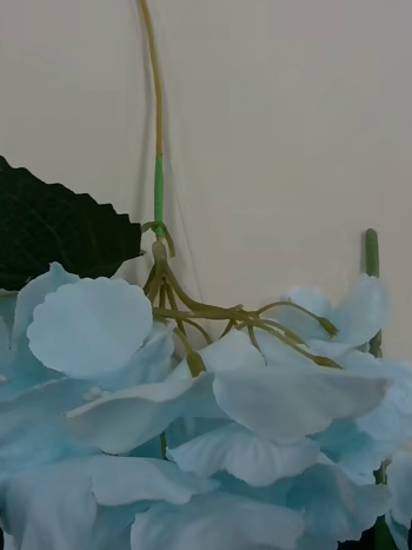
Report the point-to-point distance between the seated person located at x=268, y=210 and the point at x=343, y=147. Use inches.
not in frame
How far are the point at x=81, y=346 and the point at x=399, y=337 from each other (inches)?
6.5 inches
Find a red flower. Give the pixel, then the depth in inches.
not in the image
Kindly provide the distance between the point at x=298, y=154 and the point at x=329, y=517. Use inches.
6.9 inches
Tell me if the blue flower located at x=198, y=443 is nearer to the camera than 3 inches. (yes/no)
no
